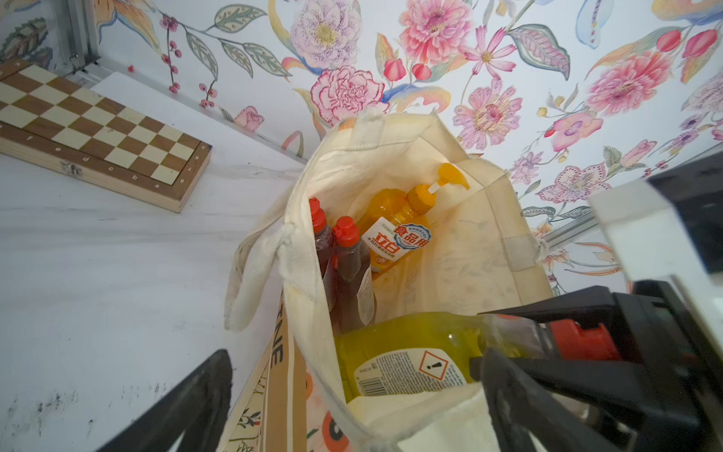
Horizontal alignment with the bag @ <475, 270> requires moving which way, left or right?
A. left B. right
B. right
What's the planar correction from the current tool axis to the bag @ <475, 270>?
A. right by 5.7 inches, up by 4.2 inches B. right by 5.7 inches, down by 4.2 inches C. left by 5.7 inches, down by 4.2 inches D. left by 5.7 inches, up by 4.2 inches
B. right by 5.7 inches, down by 4.2 inches
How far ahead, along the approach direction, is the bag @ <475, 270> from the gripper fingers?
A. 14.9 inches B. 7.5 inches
B. 7.5 inches
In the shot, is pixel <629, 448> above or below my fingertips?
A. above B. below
B. below
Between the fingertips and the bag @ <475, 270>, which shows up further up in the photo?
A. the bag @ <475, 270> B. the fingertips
A. the bag @ <475, 270>
